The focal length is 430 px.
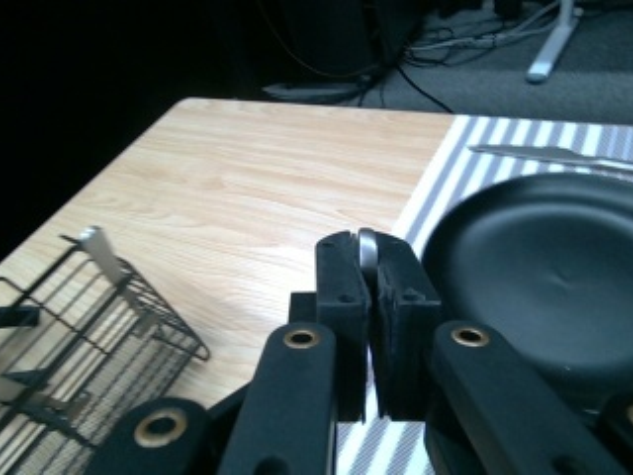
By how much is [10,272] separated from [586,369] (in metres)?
0.64

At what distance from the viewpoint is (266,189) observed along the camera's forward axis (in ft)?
1.71

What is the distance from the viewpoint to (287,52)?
1.68 m

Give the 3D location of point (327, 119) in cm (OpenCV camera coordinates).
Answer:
(1.5, -16.0, 58.4)

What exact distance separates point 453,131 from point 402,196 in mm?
115

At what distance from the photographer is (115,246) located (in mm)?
532

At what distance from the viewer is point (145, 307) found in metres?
0.34

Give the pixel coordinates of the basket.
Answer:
(74,327)

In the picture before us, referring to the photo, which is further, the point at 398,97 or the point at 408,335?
the point at 398,97

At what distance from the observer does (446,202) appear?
42.2 cm

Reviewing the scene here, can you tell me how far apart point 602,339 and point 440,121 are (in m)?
0.31

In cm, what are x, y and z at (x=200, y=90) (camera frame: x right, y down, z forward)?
(-47.4, -60.6, 177.1)

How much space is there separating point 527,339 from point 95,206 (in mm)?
564

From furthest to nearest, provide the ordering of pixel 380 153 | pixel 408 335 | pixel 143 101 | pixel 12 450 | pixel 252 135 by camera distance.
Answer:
1. pixel 143 101
2. pixel 252 135
3. pixel 380 153
4. pixel 12 450
5. pixel 408 335

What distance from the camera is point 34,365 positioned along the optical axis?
45.8 cm

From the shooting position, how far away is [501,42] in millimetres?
1748

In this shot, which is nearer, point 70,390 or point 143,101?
point 70,390

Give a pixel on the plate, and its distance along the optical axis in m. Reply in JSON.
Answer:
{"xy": [588, 268], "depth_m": 0.325}

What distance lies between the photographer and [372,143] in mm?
520
